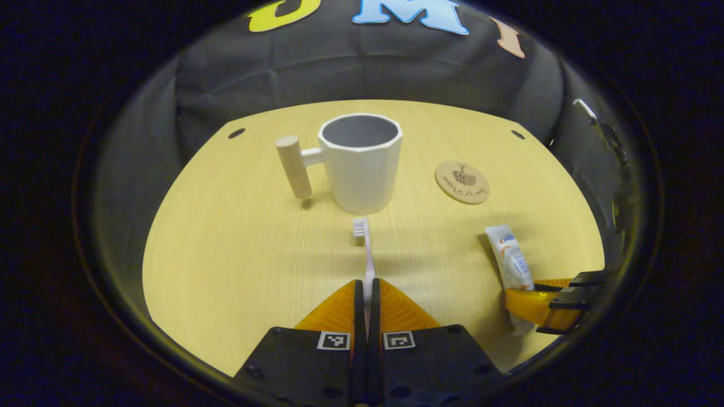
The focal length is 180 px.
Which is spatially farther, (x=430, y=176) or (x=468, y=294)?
(x=430, y=176)

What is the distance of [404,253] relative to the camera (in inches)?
7.61

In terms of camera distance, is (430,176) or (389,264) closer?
(389,264)

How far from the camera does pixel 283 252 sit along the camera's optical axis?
0.196m

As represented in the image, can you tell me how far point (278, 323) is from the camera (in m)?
0.141

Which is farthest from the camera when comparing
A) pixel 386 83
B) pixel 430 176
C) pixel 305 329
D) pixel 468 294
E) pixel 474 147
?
pixel 386 83

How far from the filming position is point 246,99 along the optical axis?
47.3 cm

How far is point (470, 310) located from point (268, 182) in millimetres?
356

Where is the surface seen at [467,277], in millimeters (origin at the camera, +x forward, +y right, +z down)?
(169, 124, 96)

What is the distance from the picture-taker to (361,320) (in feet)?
0.269

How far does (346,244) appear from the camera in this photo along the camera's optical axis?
0.665 ft

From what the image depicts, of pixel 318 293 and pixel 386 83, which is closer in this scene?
pixel 318 293

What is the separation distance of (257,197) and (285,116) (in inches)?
13.47

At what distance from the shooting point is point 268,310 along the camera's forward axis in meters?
0.150

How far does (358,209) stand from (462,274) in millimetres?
157

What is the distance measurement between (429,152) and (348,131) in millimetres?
178

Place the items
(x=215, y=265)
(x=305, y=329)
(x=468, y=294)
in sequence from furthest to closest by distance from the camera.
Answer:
1. (x=215, y=265)
2. (x=468, y=294)
3. (x=305, y=329)

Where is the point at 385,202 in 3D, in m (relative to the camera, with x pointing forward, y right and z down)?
(0.225, 0.030, -0.005)

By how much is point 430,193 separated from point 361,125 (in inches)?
5.61

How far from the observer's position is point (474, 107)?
48.0 centimetres

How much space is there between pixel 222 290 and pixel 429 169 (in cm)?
37.5

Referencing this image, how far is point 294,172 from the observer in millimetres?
179

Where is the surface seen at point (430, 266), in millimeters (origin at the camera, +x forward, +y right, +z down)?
(182, 78, 78)
